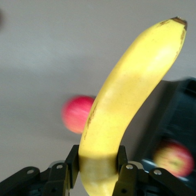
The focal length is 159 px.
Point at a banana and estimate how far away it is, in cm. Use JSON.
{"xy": [131, 94], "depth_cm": 11.8}
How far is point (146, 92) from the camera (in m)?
0.121
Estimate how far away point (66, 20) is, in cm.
33.3
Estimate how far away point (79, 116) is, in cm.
29.4
